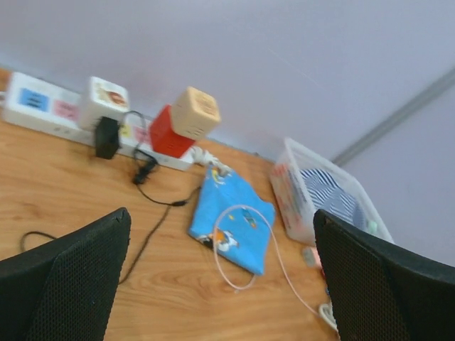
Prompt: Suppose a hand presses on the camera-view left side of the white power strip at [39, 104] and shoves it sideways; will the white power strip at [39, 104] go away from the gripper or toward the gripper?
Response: toward the gripper

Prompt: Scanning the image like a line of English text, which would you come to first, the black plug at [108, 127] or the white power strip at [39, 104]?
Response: the white power strip

